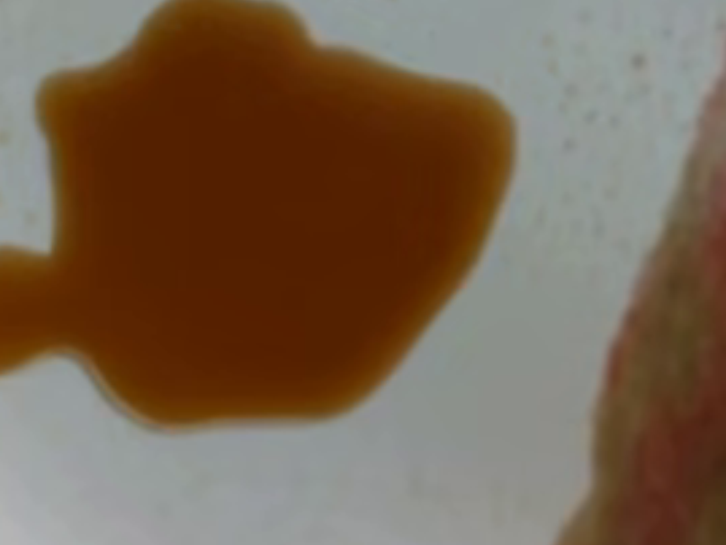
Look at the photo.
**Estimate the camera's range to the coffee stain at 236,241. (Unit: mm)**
199 millimeters

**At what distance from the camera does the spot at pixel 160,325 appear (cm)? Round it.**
20 centimeters

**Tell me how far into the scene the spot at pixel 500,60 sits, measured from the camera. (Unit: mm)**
198 millimeters

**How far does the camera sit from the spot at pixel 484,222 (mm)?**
197 millimeters

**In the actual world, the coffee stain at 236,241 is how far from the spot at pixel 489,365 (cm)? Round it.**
3 centimeters

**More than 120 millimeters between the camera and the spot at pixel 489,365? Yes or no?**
yes

